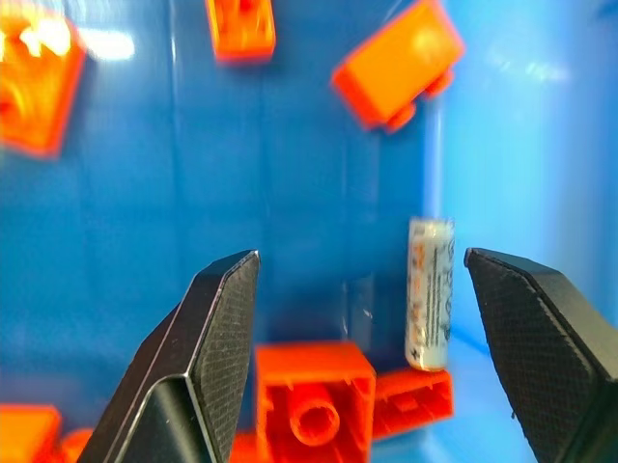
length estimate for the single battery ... 2 inches
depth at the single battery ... 5 inches
